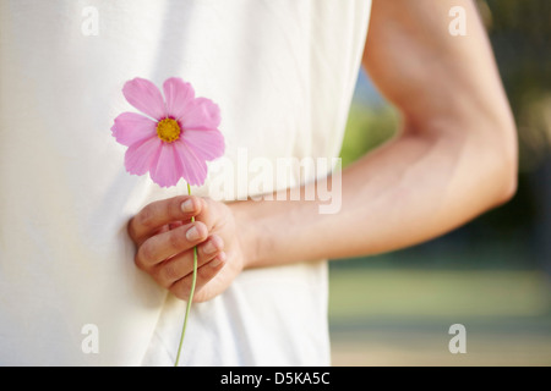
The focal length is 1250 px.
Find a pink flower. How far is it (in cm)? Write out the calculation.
Position in the image: (169, 132)
Endpoints: (124, 86), (206, 176)
Span in pixels = sqrt((206 - 124)^2 + (176 - 86)^2) = 122 px
Actual span ≈ 9.1 cm
Distance from the camera = focal length * actual span / span in pixels = 1250 * 9.1 / 122 = 93.2 cm
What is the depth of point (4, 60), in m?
1.105
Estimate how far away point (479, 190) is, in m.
1.285
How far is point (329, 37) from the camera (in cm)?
121.0
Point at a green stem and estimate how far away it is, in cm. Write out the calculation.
Position in the image: (191, 291)
Endpoints: (176, 364), (189, 183)
Span in pixels = sqrt((189 - 176)^2 + (364 - 183)^2) = 181 px
Actual span ≈ 13.7 cm
Distance from the camera = focal length * actual span / span in pixels = 1250 * 13.7 / 181 = 94.6 cm
